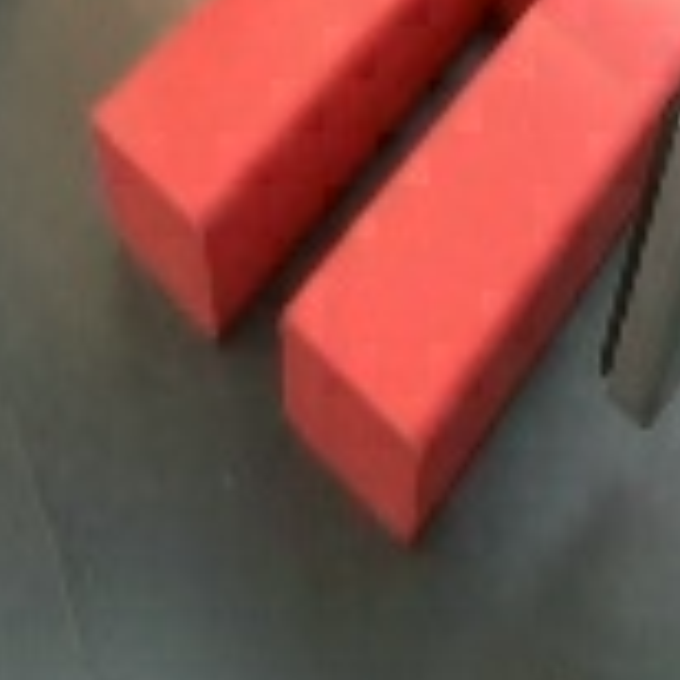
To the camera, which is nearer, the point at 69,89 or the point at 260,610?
the point at 260,610

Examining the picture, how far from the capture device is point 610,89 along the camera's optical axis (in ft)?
0.50

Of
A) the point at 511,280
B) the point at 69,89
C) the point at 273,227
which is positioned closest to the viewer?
the point at 511,280

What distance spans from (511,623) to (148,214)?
69 millimetres

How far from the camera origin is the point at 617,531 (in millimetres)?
152

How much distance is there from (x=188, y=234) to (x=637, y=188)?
7.2 centimetres

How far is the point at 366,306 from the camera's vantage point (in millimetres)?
139

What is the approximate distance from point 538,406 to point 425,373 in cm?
3.2

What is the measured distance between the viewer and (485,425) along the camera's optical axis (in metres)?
0.15

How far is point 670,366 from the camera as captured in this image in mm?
144

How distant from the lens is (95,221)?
17.4 cm

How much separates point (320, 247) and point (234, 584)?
0.04m

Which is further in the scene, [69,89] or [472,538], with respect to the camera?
[69,89]

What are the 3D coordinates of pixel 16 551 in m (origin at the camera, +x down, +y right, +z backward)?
(0.023, -0.047, -0.151)

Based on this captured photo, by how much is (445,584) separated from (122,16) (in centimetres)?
10.1

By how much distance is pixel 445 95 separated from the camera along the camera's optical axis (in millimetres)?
184

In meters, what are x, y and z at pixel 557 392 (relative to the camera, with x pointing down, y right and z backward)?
(0.006, 0.034, -0.161)

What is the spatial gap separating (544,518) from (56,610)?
0.07 m

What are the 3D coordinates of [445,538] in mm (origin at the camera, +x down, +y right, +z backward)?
(22, 16, -152)

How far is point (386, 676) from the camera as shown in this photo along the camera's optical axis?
144mm

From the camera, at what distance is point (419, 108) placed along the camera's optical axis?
18.3 cm

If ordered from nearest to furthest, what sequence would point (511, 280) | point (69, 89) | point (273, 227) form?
point (511, 280) → point (273, 227) → point (69, 89)

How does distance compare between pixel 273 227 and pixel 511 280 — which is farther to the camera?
pixel 273 227
